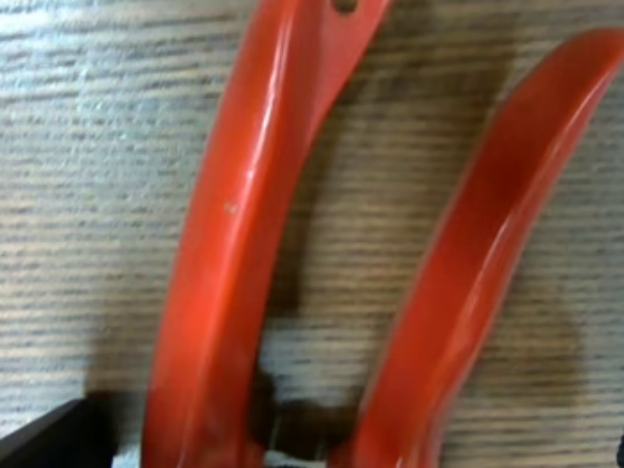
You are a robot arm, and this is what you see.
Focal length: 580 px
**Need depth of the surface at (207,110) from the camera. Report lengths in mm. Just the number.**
90

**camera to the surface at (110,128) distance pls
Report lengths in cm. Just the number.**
9.1

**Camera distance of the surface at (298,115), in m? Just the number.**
0.078

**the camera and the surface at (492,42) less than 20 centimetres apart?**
Yes

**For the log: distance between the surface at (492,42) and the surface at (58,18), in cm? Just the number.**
6.4

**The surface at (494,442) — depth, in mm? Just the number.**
105

